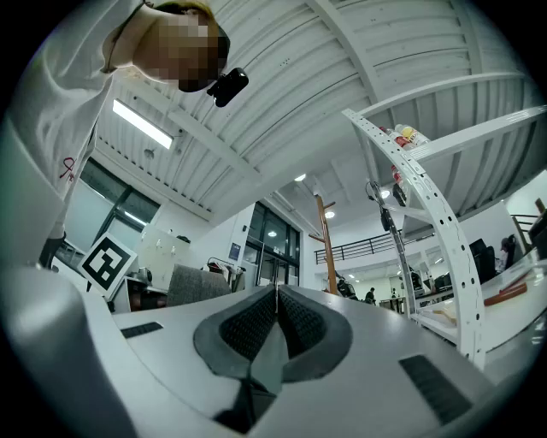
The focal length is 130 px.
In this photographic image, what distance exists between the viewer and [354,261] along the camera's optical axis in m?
5.159

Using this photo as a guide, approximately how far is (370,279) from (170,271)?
721.8cm

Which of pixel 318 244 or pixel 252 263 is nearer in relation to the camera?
pixel 252 263

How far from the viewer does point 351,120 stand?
479 mm

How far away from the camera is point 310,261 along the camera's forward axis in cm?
631.4

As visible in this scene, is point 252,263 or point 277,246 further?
point 277,246

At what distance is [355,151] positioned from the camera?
350.5 cm

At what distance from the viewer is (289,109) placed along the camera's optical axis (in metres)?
1.252

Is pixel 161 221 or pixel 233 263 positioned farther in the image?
pixel 233 263

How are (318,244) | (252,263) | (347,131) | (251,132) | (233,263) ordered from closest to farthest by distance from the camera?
(347,131)
(251,132)
(233,263)
(252,263)
(318,244)

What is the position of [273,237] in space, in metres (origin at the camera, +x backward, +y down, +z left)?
(-5.248, 0.716, 0.057)

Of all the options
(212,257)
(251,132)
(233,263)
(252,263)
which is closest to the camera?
(251,132)

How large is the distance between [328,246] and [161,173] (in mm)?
3324

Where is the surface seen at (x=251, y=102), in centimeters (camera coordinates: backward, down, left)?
(-119.9, -139.8, 27.0)

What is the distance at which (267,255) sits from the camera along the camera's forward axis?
4.736 m

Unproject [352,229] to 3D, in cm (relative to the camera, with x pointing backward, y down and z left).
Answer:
(-590.1, 48.8, -393.8)

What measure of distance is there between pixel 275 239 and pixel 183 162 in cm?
422.9

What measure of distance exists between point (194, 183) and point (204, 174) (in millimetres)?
427

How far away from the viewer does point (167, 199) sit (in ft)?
8.256

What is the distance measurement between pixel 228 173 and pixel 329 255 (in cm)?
212.2

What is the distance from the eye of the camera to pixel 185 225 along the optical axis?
268.7 cm

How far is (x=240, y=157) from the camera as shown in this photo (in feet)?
6.016

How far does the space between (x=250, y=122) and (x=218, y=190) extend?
4.994 ft
